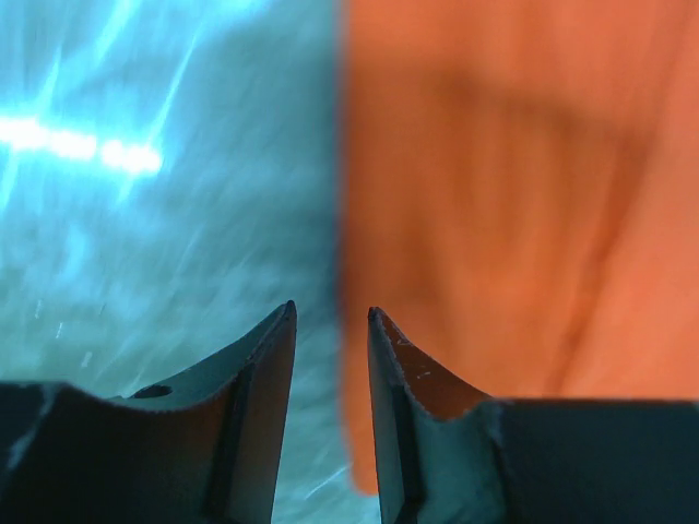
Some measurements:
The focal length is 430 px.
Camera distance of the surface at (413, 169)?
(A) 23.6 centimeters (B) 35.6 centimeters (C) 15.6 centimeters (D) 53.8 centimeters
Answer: (C) 15.6 centimeters
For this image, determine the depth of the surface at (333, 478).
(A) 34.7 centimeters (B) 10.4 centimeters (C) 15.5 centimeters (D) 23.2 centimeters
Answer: (D) 23.2 centimeters
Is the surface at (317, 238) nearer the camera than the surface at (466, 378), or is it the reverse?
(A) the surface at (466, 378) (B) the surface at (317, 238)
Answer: (B) the surface at (317, 238)
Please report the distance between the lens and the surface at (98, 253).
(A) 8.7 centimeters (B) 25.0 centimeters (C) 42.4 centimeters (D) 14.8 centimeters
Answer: (D) 14.8 centimeters
